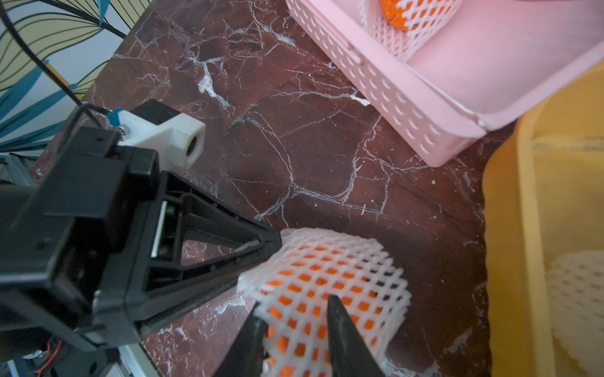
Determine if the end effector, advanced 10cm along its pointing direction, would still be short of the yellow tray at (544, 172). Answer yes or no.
No.
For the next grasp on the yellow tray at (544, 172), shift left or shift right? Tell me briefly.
right
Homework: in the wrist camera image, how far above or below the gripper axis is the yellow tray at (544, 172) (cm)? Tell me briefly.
You need 2.9cm up.
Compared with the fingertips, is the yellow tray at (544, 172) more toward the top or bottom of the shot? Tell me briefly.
The yellow tray at (544, 172) is closer to the top edge than the fingertips.
